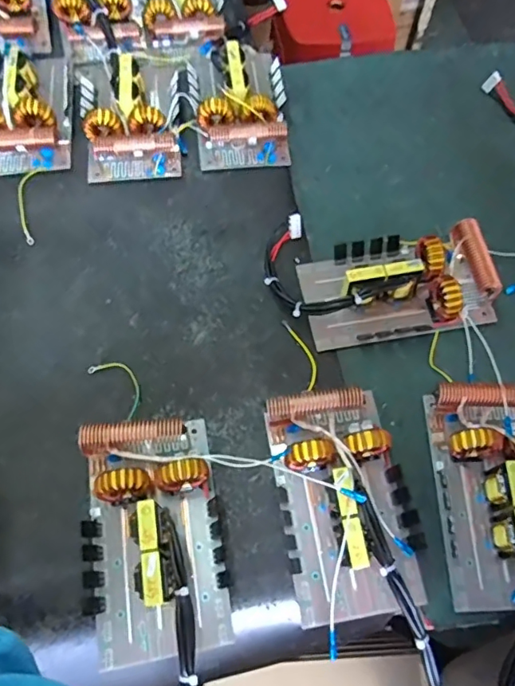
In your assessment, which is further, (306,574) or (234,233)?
(234,233)

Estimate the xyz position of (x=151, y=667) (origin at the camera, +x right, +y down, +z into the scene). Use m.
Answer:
(-0.096, 0.295, 0.449)

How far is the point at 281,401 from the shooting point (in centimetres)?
52.5

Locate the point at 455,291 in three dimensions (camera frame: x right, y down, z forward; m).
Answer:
(0.226, -0.058, 0.573)

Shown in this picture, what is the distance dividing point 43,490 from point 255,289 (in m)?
0.331

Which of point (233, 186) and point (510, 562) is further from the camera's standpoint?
point (233, 186)

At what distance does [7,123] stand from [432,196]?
60.2 cm

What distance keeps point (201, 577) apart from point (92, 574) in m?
0.101

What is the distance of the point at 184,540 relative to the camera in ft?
1.648

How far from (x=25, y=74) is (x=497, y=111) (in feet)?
2.397

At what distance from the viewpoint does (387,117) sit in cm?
81.4

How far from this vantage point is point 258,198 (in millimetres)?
723

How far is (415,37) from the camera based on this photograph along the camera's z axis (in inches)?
92.99

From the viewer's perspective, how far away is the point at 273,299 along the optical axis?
0.635 metres

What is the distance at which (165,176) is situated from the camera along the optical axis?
2.414ft

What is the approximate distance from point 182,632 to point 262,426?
0.218 metres

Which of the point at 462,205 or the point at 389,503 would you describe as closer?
the point at 389,503

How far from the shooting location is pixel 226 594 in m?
0.477

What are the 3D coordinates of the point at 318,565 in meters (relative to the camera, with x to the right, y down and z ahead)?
(0.061, 0.223, 0.492)

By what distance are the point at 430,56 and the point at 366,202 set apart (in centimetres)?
36.9

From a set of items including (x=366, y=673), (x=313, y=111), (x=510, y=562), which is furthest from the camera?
(x=313, y=111)

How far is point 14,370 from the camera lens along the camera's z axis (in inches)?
23.63

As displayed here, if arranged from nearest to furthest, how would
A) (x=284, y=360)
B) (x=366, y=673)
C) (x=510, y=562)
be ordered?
(x=510, y=562), (x=284, y=360), (x=366, y=673)
